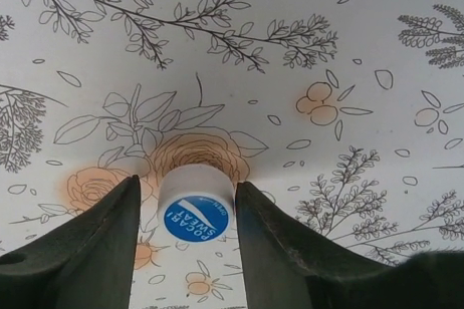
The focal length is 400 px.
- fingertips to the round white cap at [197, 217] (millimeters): 14
